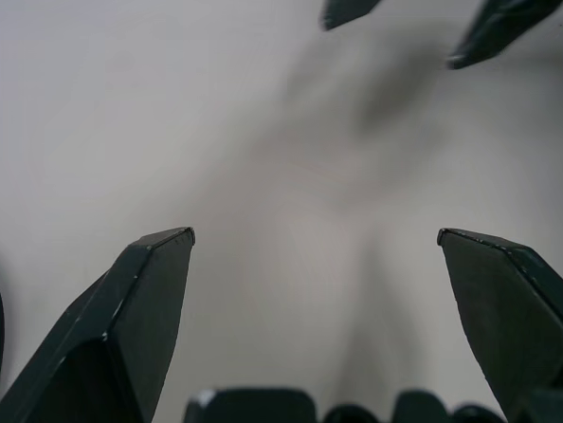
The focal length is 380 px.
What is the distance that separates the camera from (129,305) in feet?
0.208

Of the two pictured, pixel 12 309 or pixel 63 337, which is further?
pixel 12 309

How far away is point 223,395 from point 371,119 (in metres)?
0.182

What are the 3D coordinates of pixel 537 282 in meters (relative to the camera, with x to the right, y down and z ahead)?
(0.047, 0.013, 0.067)

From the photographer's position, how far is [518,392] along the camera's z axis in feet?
0.219

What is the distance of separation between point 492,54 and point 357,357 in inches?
4.35

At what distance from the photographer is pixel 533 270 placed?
0.069 meters

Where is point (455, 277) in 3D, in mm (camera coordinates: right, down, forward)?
(44, 17, 94)

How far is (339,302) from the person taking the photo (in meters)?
0.147

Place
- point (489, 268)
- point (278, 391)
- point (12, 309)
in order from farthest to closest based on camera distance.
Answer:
point (12, 309), point (489, 268), point (278, 391)

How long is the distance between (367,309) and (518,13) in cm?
11.0

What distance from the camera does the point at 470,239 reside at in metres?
0.088

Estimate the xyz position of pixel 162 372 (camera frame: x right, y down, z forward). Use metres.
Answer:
(-0.024, 0.033, 0.076)

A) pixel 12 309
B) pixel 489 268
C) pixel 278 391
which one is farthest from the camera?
pixel 12 309

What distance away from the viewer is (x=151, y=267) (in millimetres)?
72

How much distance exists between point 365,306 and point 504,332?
0.074 metres

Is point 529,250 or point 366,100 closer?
point 529,250

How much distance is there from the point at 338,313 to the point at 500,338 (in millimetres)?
76

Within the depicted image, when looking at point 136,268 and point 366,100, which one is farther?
point 366,100

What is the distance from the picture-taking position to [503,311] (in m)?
0.073

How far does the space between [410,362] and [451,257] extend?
1.98 inches

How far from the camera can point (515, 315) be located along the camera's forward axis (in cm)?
6.9

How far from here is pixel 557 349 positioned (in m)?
0.059
